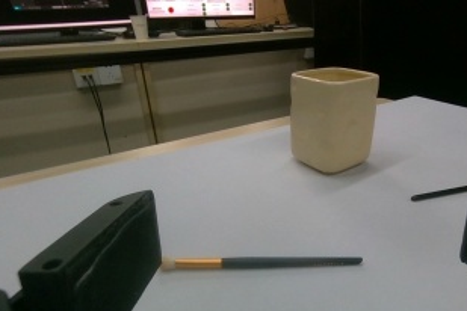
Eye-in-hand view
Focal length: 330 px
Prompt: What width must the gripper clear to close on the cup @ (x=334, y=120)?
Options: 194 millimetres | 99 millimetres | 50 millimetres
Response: 99 millimetres

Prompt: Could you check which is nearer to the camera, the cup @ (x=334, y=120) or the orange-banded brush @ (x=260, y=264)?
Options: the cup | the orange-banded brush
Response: the orange-banded brush

